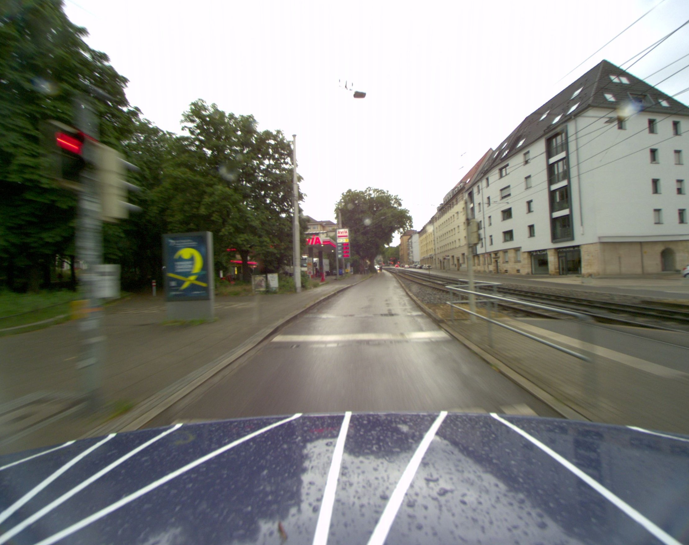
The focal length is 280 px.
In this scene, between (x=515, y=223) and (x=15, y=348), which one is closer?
(x=15, y=348)

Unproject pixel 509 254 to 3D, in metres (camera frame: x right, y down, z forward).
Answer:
(23.51, -2.58, 40.04)

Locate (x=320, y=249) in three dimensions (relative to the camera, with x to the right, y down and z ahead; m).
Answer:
(-3.93, -3.75, 45.50)

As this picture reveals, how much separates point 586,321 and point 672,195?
34.9 metres

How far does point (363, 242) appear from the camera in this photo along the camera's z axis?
63.5 metres

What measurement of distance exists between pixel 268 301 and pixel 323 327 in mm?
6656

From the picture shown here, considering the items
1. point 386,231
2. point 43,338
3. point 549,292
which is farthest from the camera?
point 386,231

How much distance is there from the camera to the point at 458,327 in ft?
24.0

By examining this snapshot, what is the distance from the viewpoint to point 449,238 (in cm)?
6883

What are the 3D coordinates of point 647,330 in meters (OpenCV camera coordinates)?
(7.88, 1.50, 7.23)

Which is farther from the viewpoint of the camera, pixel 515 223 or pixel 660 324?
pixel 515 223

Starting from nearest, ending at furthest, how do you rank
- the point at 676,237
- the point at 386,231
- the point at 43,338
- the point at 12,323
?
the point at 43,338, the point at 12,323, the point at 676,237, the point at 386,231

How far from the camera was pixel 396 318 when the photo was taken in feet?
30.2

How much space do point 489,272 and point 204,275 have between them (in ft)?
154

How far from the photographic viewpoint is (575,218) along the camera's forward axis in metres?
28.7

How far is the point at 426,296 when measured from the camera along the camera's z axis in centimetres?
1453

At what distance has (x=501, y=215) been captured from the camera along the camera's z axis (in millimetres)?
40684

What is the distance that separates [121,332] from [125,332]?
0.32 metres

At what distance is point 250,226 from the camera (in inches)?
701

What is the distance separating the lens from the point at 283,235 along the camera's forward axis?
69.6ft

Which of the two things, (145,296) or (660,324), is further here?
(145,296)

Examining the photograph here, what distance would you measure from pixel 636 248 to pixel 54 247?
154 ft

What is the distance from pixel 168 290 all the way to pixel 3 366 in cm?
337
